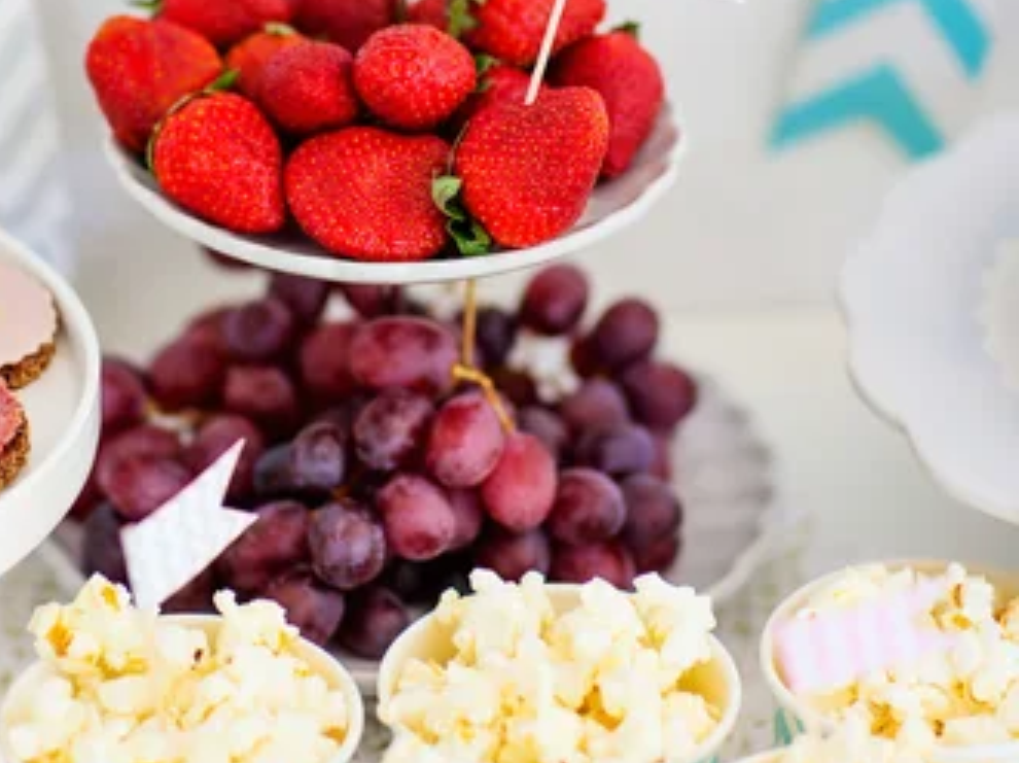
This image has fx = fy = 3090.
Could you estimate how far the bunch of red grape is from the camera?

38.2 inches

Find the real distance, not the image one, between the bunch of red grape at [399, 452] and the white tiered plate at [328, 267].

3.7 inches

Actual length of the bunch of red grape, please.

7.3 inches

